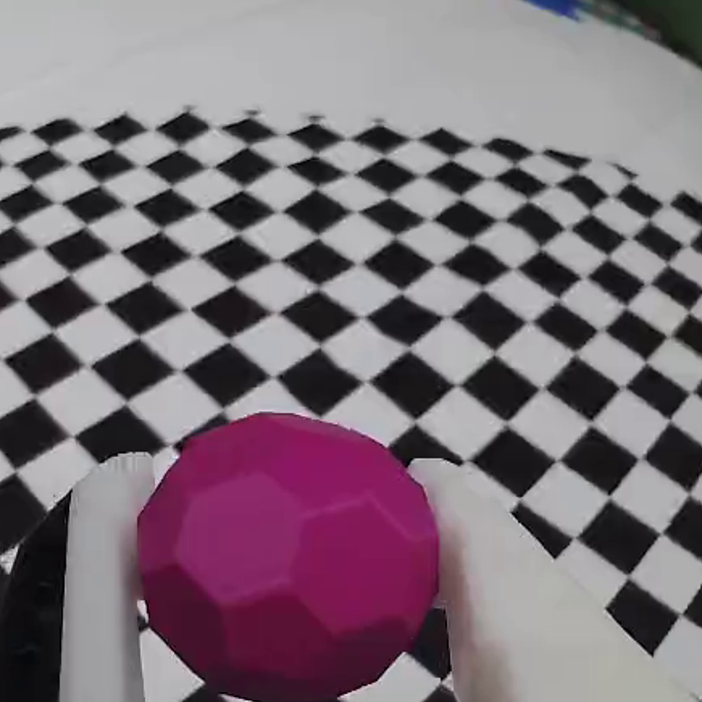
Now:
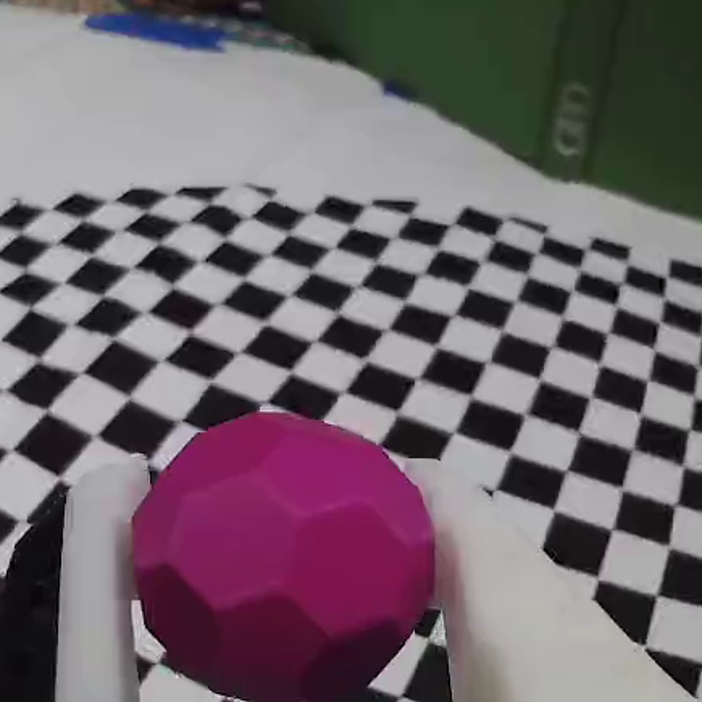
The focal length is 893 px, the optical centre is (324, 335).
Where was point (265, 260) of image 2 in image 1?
[628, 243]
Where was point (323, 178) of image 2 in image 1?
[678, 173]
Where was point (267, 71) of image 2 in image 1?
[620, 51]
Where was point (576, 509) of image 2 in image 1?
out of view
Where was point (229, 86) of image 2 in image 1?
[586, 57]
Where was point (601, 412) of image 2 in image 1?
out of view
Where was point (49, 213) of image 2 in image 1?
[414, 143]
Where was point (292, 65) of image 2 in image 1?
[643, 51]
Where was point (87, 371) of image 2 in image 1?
[454, 316]
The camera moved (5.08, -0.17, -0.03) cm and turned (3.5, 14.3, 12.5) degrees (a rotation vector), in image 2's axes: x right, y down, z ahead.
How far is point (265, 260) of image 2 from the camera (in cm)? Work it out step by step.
Match in image 1: (628, 243)
Lens distortion: too large to triangulate
Depth ≈ 36.0 cm
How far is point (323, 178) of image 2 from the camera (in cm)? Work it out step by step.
Match in image 1: (678, 173)
Lens distortion: too large to triangulate
Depth ≈ 42.0 cm
